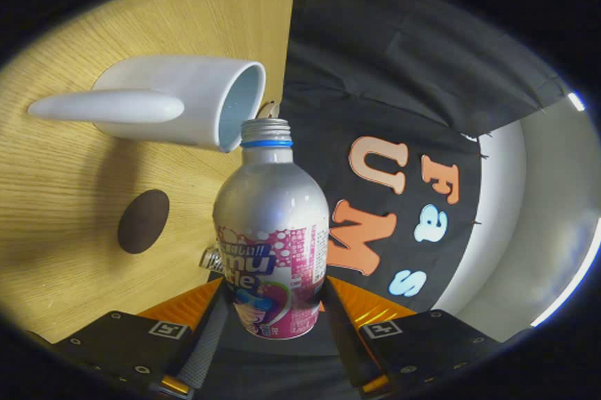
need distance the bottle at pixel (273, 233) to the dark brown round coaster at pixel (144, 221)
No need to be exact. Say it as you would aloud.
two hundred forty millimetres
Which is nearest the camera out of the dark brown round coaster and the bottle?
the bottle
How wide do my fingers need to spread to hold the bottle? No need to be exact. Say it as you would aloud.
fifty-nine millimetres
